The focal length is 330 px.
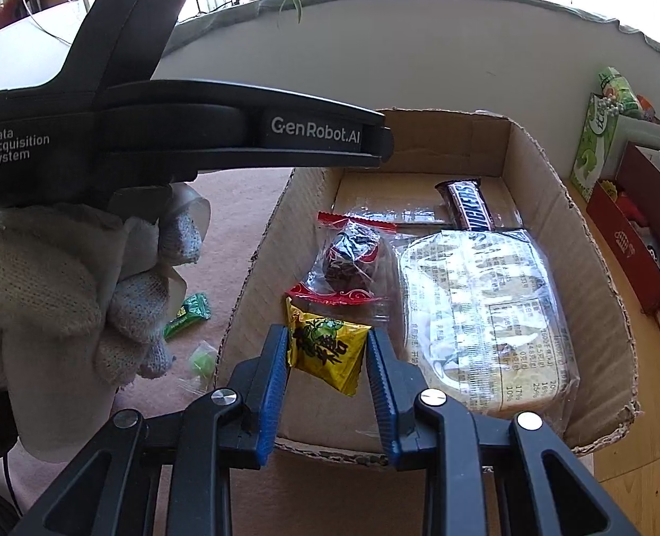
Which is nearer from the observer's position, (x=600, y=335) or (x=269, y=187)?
(x=600, y=335)

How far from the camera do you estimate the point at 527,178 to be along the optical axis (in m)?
0.213

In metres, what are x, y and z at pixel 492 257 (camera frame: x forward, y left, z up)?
(0.157, -0.086, 0.005)

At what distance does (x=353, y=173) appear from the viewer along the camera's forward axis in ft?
0.990

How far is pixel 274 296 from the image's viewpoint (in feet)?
0.550

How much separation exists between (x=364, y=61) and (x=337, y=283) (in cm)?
56.8

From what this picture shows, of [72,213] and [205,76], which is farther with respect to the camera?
[205,76]

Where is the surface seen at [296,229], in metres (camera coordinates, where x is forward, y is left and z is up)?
(0.199, 0.021, 0.024)

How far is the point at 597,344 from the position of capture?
11.3 cm

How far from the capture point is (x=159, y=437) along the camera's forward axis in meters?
0.065

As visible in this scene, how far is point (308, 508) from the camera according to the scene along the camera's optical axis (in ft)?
0.416

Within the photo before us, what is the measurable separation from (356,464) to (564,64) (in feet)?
2.587

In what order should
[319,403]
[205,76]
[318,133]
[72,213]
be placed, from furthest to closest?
1. [205,76]
2. [319,403]
3. [318,133]
4. [72,213]

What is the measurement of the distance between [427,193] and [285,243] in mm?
143

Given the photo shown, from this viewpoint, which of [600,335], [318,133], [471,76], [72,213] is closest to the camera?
[72,213]

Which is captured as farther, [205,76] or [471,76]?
[205,76]

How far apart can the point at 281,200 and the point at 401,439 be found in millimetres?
150

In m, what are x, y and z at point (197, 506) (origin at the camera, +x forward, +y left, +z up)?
(0.044, 0.023, -0.043)

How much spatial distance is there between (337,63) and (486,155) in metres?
0.459

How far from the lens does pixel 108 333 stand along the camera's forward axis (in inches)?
3.60

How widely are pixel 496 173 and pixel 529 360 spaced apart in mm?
212

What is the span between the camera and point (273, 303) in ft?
0.544

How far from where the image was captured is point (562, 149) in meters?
0.612
